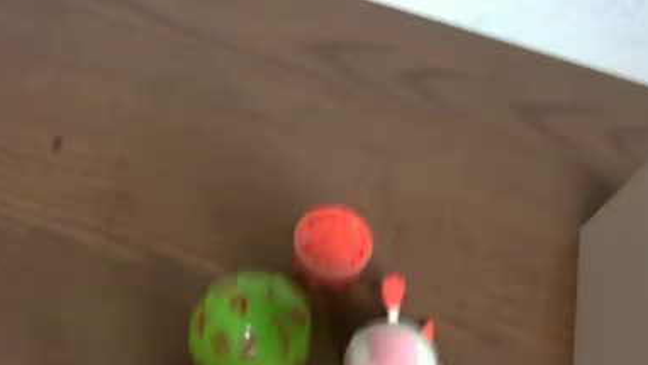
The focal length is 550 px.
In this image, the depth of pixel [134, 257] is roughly 35 centimeters.
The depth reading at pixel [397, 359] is 29 centimeters.
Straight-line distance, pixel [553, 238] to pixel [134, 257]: 31 centimeters.
